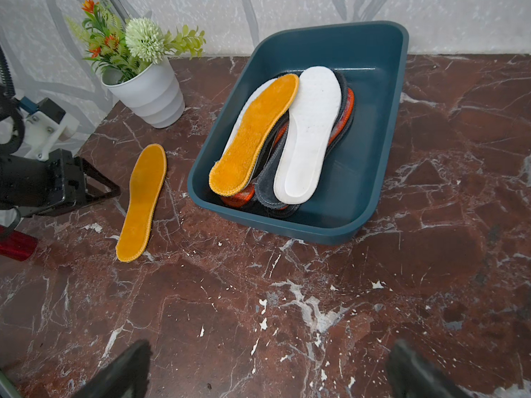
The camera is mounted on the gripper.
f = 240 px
What is the lateral distance, with direction, from the gripper tips to the fuzzy yellow insole at (231, 172), in mm? Just the number. Count right as positive. -52
The white insole at (314, 110), left or right of the fingertips, and how much, in mm? Just the number. Use signs: + is right. 68
In the wrist camera, up or down from the end effector centerline, how far is the white insole at (314, 110), in mm? Just the number. Count up as positive. 58
The gripper needs to line up with the marble at (475, 270); what side-to-side move does that take, in mm? Just the number. Positive means right. 225
how far till the fingertips are even with the fuzzy yellow insole at (231, 172)
Report lengths in mm. Just the number. 259
